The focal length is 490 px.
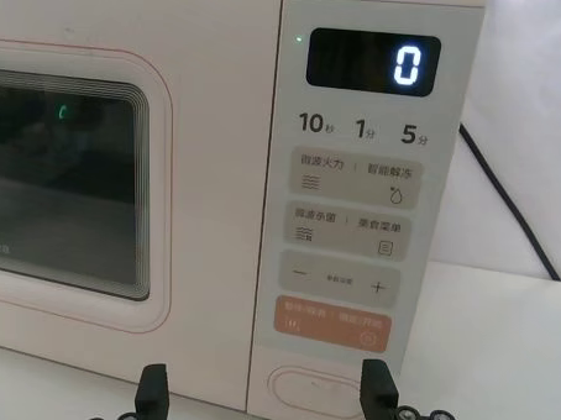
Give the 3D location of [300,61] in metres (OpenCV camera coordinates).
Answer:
(0.008, -0.063, 0.209)

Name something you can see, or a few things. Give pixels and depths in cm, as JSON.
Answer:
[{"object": "orange key", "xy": [333, 325], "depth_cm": 25.1}, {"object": "display", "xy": [373, 62], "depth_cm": 20.4}, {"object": "button", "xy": [319, 388], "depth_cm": 26.7}]

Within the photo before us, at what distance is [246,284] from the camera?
254 millimetres

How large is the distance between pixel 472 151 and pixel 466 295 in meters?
0.140

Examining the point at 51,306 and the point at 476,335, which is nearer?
the point at 51,306

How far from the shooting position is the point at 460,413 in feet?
1.075

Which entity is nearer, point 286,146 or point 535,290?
point 286,146

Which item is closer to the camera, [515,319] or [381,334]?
[381,334]

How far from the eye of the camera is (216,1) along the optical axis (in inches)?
8.18

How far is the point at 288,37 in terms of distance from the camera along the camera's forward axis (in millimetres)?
207

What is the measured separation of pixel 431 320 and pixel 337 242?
230 millimetres

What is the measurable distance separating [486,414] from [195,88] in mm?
280

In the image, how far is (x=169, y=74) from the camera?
0.737ft

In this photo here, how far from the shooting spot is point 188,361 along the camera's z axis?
0.281 metres

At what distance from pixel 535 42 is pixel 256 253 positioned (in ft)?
1.138

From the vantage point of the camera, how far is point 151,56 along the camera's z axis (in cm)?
22.3

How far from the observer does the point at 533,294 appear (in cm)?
48.2

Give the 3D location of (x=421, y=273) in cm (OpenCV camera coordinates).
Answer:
(6.5, 3.0, 23.1)
